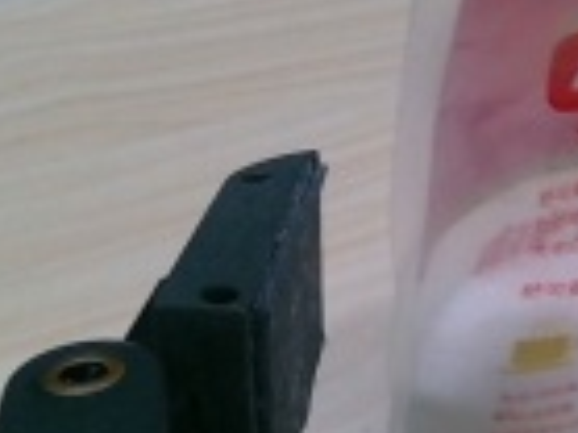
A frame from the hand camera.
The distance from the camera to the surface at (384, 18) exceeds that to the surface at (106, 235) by 90 millimeters.
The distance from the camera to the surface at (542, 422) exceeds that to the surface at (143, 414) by 95 millimeters.
